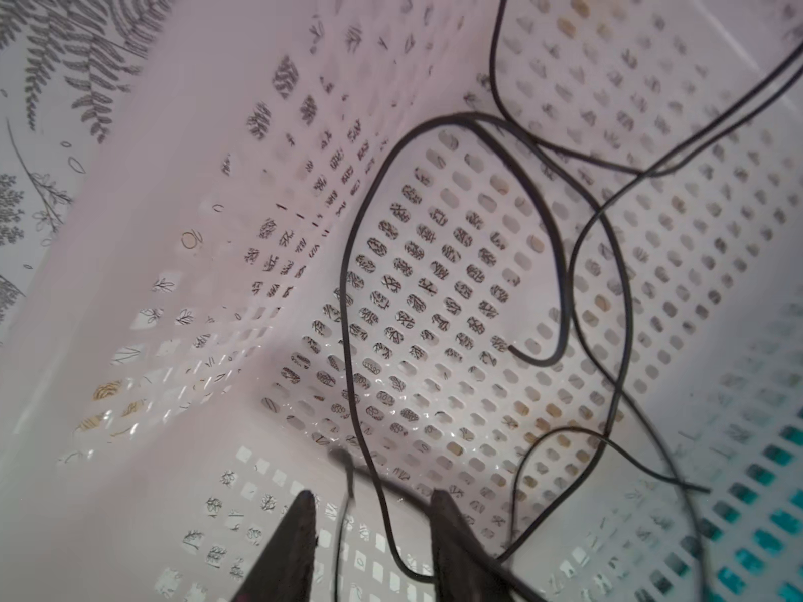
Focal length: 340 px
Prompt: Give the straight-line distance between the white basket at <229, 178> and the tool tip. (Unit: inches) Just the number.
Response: 3.5

